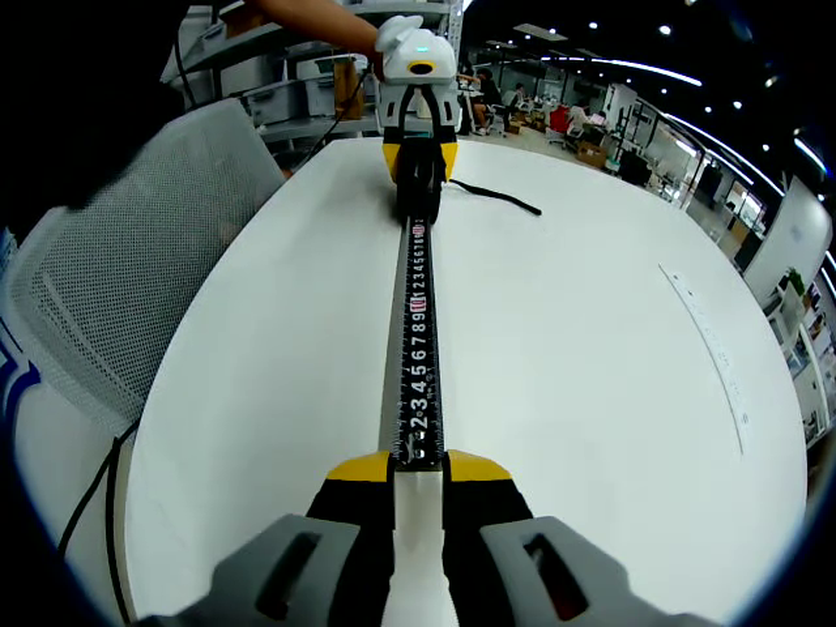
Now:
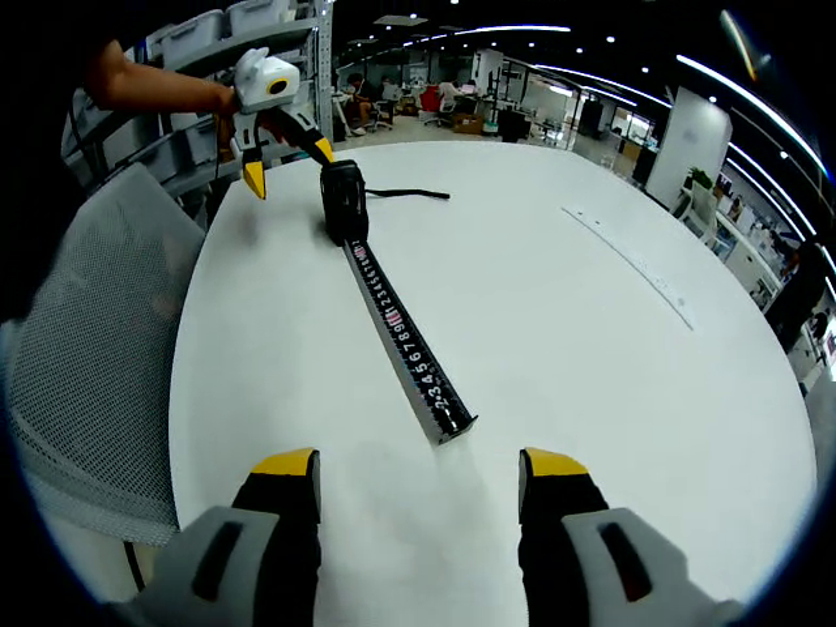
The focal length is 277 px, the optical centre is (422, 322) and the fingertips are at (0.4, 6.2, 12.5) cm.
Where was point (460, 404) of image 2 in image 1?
[439, 432]
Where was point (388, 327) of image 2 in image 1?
[406, 311]
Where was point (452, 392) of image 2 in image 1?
[438, 413]
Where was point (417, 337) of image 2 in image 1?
[431, 334]
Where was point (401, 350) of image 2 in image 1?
[406, 342]
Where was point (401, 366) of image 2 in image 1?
[396, 359]
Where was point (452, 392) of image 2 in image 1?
[438, 413]
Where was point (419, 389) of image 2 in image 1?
[401, 395]
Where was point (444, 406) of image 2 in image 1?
[420, 427]
